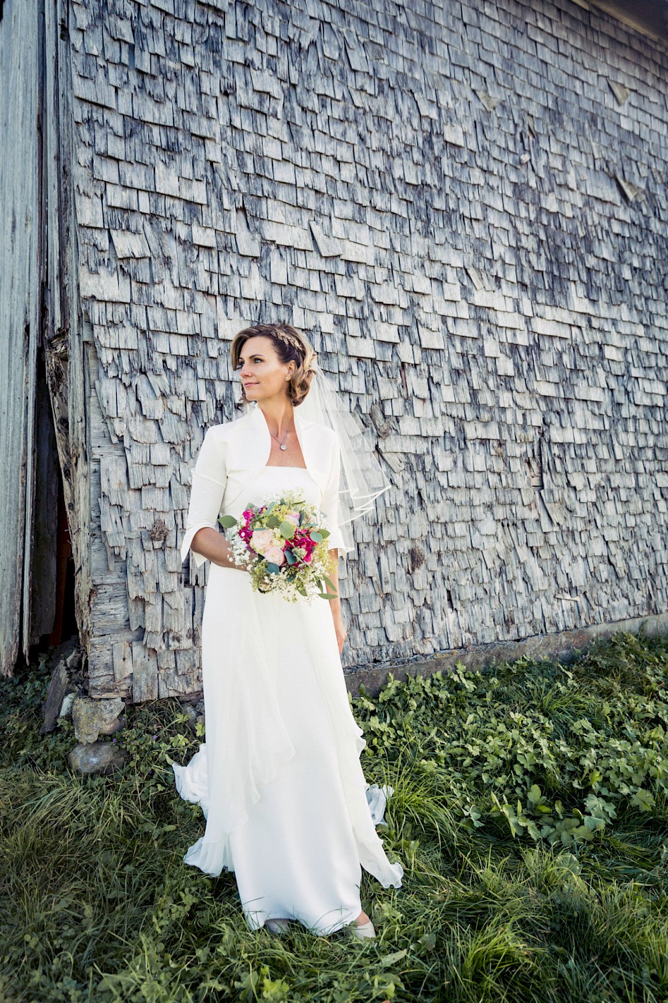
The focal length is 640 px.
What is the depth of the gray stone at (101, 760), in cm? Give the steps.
Endpoints: (68, 762), (126, 754)
Real size ≈ 29.0 cm
Size in the image = √((126 − 68)² + (762 − 754)²) = 59 px
Distance = focal length × real size ÷ size in the image = 640 × 29.0 ÷ 59 = 314.6 cm
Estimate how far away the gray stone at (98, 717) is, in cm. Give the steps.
Endpoints: (72, 708), (124, 708)
Real size ≈ 25.9 cm
Size in the image = 124 − 72 = 52 px
Distance = focal length × real size ÷ size in the image = 640 × 25.9 ÷ 52 = 318.8 cm
